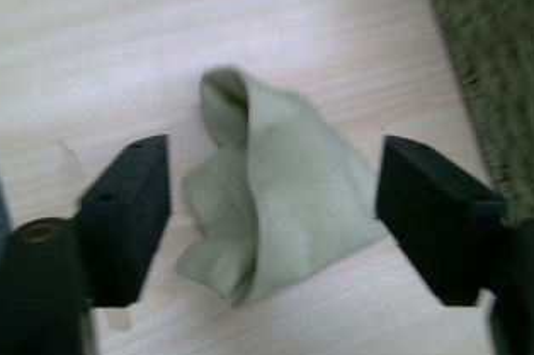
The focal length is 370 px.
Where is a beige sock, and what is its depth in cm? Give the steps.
Position in the image: (274, 189)
Edges: (277, 289), (296, 94)
Size in the image = √((296 - 277)² + (289 - 94)²) = 196 px
Actual size ≈ 8.4 cm
Distance = focal length × actual size / size in the image = 370 × 8.4 / 196 = 15.9 cm
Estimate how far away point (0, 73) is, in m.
0.17
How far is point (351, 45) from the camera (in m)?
0.19
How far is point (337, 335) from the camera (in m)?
0.18
